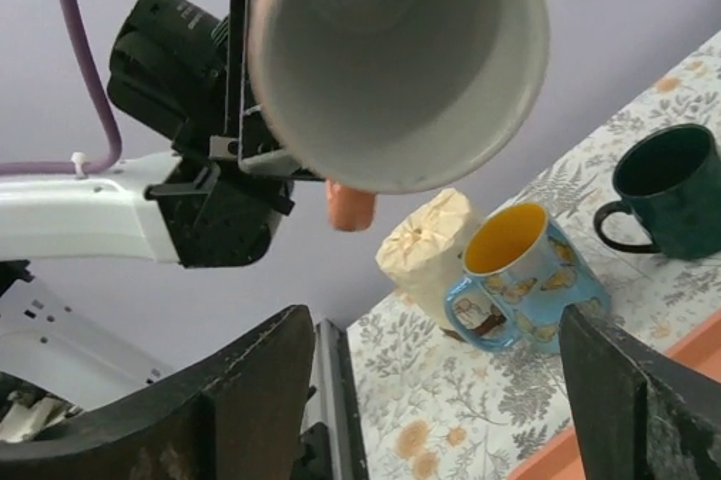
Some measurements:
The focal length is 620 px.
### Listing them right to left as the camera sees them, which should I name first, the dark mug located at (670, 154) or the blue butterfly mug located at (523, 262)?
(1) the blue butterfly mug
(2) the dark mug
(2)

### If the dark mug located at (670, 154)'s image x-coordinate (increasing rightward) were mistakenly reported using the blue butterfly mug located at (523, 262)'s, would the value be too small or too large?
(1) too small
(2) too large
(1)

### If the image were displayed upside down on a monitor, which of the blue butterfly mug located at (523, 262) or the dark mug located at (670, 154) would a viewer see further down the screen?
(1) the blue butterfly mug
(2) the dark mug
(2)

